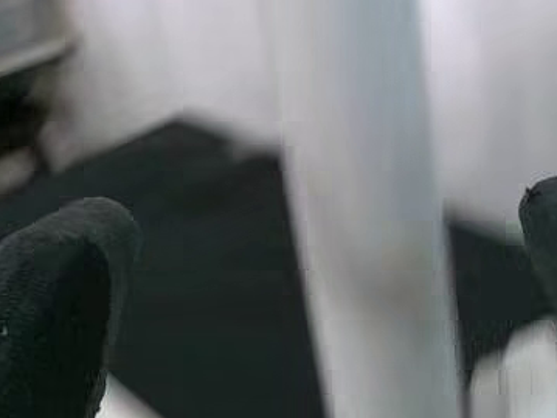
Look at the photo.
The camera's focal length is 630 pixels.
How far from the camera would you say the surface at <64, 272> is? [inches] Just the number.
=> 3.0
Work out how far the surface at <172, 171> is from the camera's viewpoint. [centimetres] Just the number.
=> 83.6
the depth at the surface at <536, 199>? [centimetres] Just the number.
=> 9.8
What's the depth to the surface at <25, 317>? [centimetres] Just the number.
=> 6.9
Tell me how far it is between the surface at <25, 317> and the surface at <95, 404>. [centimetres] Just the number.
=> 2.2
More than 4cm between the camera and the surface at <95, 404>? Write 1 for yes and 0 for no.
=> 1
